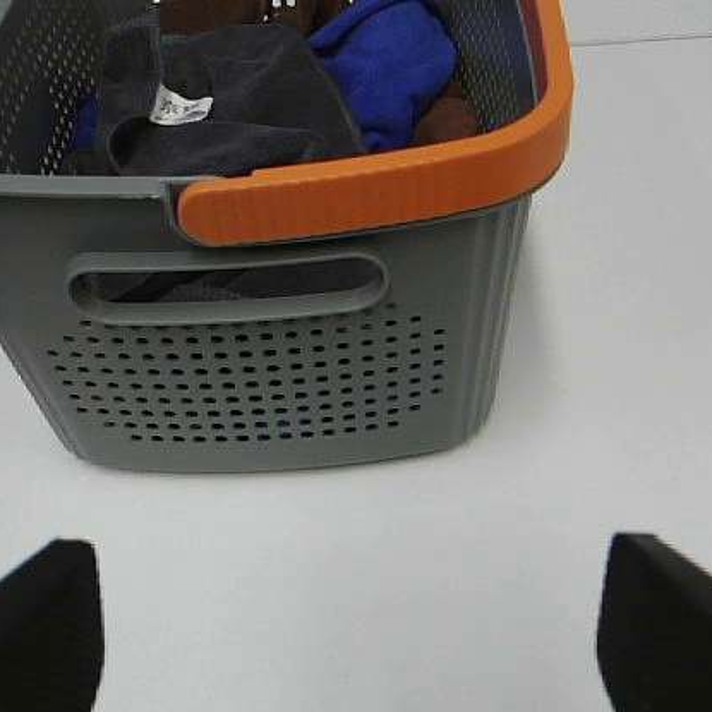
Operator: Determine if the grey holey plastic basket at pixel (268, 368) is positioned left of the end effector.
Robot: yes
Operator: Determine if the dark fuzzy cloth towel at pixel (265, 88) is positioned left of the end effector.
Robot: yes
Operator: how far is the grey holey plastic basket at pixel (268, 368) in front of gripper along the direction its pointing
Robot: 0.237 m
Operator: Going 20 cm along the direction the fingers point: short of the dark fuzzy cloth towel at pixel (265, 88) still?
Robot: yes
